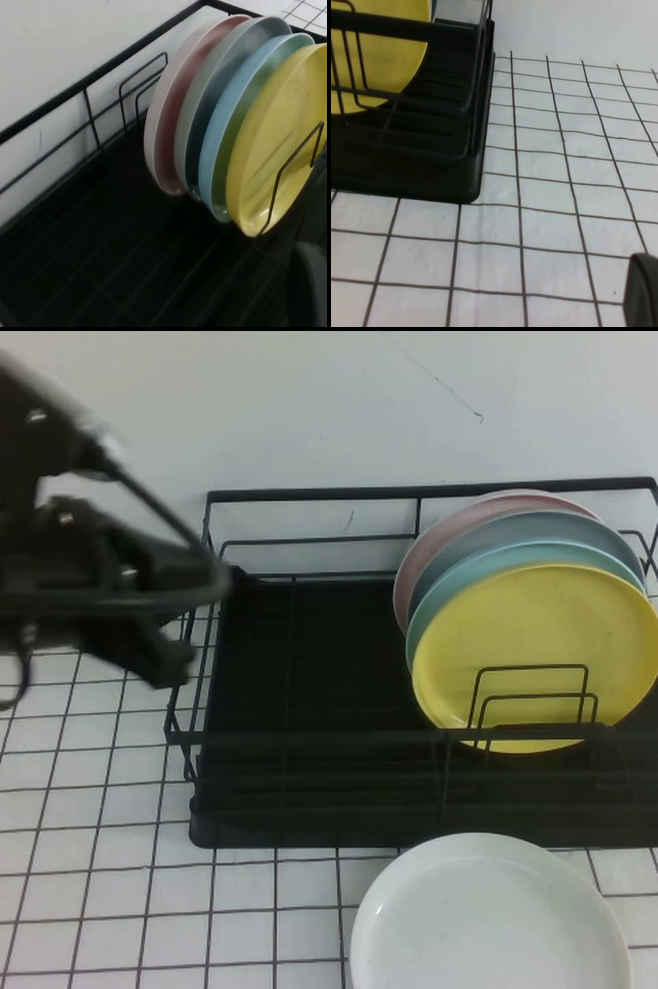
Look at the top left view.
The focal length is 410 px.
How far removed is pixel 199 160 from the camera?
34.6cm

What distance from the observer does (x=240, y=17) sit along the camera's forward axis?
0.362m

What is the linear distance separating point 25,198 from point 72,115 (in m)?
0.107

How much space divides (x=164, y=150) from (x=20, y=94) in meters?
0.139

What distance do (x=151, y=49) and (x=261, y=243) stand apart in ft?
0.829

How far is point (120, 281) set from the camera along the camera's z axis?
1.337 feet

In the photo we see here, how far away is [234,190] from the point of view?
332 millimetres

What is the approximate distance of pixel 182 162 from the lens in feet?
1.161

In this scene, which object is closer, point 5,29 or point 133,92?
point 5,29

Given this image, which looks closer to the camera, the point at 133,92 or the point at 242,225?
the point at 242,225

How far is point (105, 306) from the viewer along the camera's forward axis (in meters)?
0.390

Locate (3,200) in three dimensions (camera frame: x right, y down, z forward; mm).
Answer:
(-166, 39, 434)

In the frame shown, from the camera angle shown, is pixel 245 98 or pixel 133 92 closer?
pixel 245 98

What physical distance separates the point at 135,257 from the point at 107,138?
16.3 cm

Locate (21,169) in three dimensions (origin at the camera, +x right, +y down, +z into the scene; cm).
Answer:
(-14.6, 0.7, 42.8)

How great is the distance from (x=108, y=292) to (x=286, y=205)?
198mm

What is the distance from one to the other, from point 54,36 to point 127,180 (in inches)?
7.42

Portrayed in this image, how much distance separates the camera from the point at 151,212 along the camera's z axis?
0.462 metres

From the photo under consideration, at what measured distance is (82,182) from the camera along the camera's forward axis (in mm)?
494

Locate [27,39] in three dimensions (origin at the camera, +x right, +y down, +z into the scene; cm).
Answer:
(-11.4, -10.4, 35.1)

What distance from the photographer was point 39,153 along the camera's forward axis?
17.16 inches
